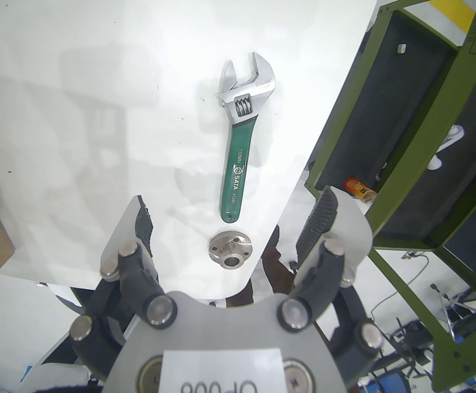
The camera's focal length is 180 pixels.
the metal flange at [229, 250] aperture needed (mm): 47
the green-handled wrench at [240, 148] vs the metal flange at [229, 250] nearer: green-handled wrench
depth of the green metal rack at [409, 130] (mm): 684
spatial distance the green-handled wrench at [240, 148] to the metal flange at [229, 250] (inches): 5
